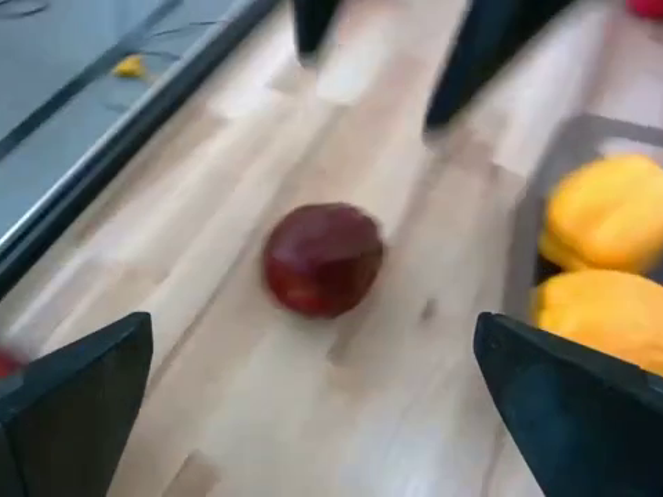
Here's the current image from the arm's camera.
Looking from the camera, on which side of the dark red apple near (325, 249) would you find the pepper near (605, 309), left or right? Answer in JSON.
=> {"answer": "right"}
Sweeping a vertical line from the image's left edge toward its right, would it reach the dark red apple before the pepper near (605, 309)? Answer in JSON.
=> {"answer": "yes"}
